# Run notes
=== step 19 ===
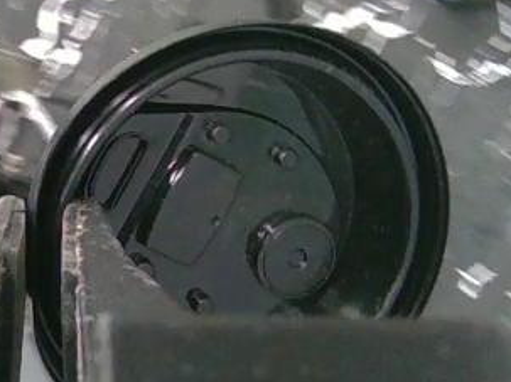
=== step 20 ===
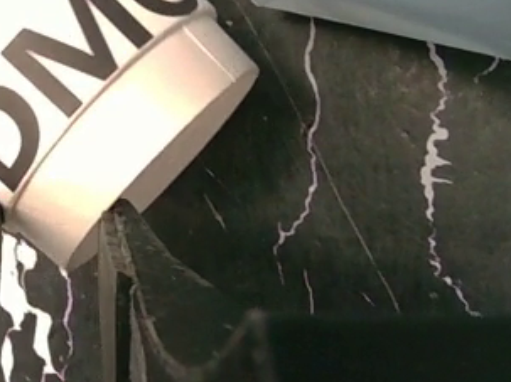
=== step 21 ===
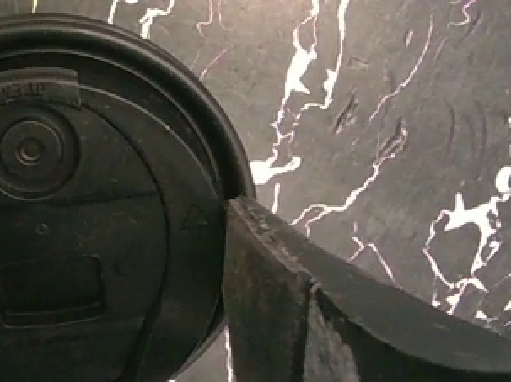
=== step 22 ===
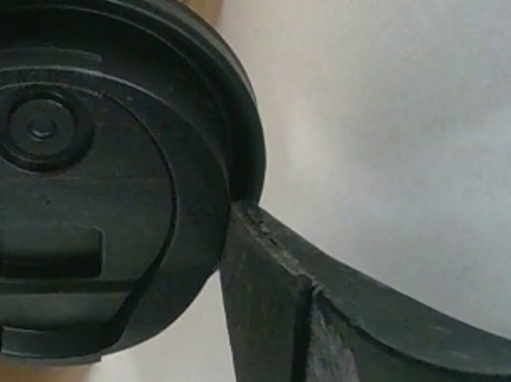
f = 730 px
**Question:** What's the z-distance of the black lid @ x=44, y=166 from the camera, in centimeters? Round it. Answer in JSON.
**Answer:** {"value_cm": 13}

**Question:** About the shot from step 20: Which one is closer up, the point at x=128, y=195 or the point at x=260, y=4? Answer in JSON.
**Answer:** {"value": "point at x=128, y=195"}

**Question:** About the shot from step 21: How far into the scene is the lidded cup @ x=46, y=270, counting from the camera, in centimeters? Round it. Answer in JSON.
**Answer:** {"value_cm": 14}

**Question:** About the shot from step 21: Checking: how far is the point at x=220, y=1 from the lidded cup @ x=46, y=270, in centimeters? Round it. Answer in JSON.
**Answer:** {"value_cm": 14}

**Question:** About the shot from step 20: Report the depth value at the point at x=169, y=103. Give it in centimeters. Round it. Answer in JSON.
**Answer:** {"value_cm": 14}

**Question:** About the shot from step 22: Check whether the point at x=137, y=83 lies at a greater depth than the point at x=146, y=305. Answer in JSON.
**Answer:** {"value": false}

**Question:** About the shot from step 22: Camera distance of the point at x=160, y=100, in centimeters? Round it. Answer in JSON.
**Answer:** {"value_cm": 12}

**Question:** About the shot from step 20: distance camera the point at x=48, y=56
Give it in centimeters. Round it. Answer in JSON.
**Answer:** {"value_cm": 13}

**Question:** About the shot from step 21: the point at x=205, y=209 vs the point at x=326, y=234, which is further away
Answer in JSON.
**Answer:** {"value": "point at x=326, y=234"}

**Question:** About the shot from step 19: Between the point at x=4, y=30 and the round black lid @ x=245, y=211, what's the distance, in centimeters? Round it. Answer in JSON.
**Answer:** {"value_cm": 55}

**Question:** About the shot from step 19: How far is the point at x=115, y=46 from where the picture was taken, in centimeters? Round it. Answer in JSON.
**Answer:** {"value_cm": 55}

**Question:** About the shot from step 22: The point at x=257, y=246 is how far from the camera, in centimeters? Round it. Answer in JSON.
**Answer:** {"value_cm": 12}

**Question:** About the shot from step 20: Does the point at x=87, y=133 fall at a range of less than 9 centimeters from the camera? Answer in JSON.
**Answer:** {"value": false}

